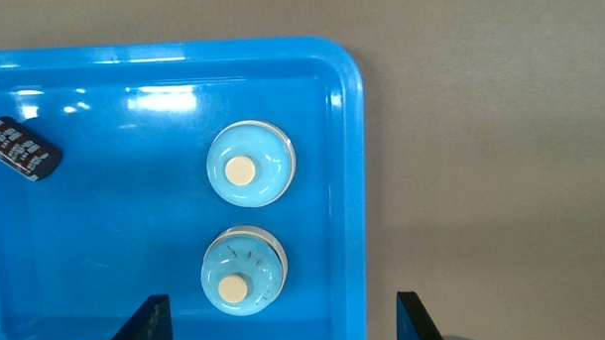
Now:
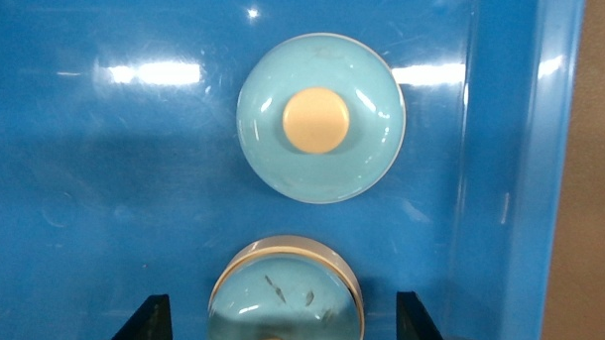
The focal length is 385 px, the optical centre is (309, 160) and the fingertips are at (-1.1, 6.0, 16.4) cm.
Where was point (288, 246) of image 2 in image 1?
[240, 230]
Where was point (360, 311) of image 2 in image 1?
[280, 260]
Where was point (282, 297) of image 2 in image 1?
[236, 255]
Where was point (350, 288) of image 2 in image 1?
[273, 248]
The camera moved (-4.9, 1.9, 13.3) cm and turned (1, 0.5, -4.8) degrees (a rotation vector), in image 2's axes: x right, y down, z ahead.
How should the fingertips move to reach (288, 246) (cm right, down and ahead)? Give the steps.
Same point in image 1: (240, 230)
Lens distortion: small
With the camera's turn undone = (240, 230) rotated by (-1, -0.5, 4.8) degrees = (230, 231)
Parallax in x = 230 - 288 = -58 px
Pixels from centre = 230 - 309 = -79 px
Depth = (focal length * move right - pixels from centre * move ahead) / parallax = (385 * (-4.9) - (-79) * 13.3) / (-58) = (-1886.5 - (-1050.7)) / (-58) = -835.8 / (-58) = 14.4 cm
Right of the camera = (x - centre x) * depth / focal length = (288 - 309) * 14.4 / 385 = -0.8 cm
Down from the camera = (y - centre y) * depth / focal length = (246 - 160) * 14.4 / 385 = 3.2 cm
Offset = (right, down, depth) - fingertips = (-0.8, 3.2, 14.4) - (-1.1, 6.0, 16.4) = (0.3, -2.8, -2.0) cm
Is that point where the fingertips would close? no
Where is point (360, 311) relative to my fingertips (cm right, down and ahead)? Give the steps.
Same point in image 1: (280, 260)
Lens distortion: small
With the camera's turn undone = (280, 260) rotated by (-1, -0.5, 4.8) degrees = (268, 264)
Parallax in x = 268 - 360 = -92 px
Pixels from centre = 268 - 309 = -41 px
Depth = (focal length * move right - pixels from centre * move ahead) / parallax = (385 * (-4.9) - (-41) * 13.3) / (-92) = (-1886.5 - (-545.3)) / (-92) = -1341.2 / (-92) = 14.6 cm
Right of the camera = (x - centre x) * depth / focal length = (360 - 309) * 14.6 / 385 = 1.9 cm
Down from the camera = (y - centre y) * depth / focal length = (311 - 160) * 14.6 / 385 = 5.7 cm
Offset = (right, down, depth) - fingertips = (1.9, 5.7, 14.6) - (-1.1, 6.0, 16.4) = (3.0, -0.3, -1.8) cm
Is that point where the fingertips would close? maybe
